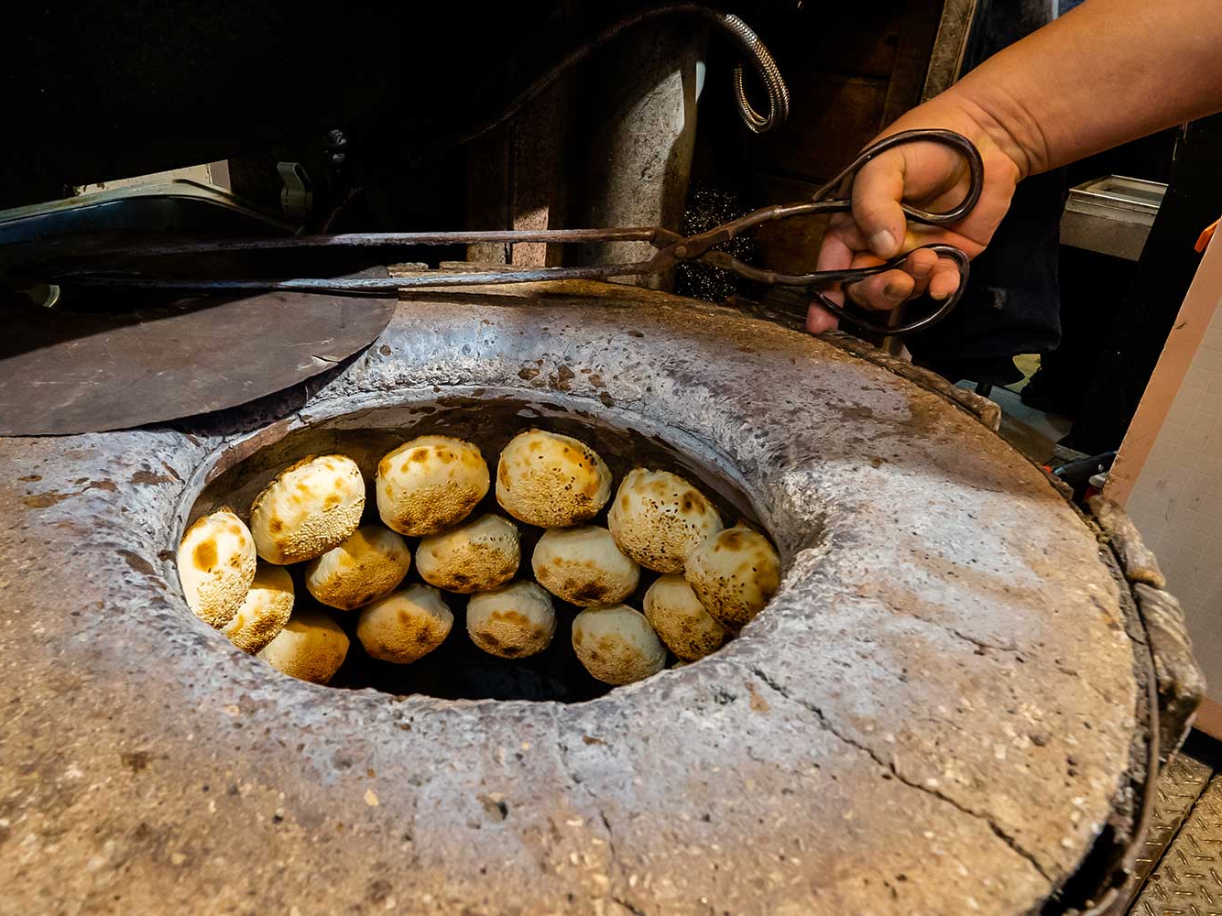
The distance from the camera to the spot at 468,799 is 425 mm.
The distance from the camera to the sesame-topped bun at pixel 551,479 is 751 mm.
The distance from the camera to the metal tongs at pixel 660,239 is 738 mm.
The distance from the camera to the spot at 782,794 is 428 mm.
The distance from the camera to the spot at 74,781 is 428 mm.
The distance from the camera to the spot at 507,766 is 437 mm.
